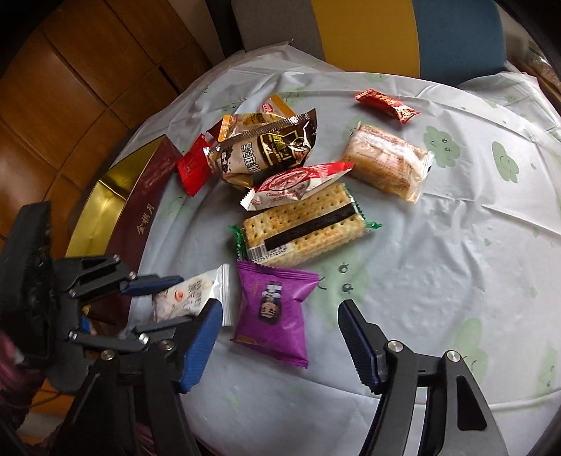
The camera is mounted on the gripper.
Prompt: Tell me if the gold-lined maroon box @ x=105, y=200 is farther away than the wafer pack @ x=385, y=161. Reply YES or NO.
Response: YES

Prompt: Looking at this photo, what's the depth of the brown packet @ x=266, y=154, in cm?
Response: 17.6 centimeters

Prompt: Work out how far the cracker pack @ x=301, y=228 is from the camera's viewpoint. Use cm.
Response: 15.7 centimeters

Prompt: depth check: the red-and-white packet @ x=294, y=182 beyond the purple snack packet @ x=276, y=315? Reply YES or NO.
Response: YES

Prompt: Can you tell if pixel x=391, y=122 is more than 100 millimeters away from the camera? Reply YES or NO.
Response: YES

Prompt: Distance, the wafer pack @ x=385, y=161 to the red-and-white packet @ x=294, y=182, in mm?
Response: 81 millimeters

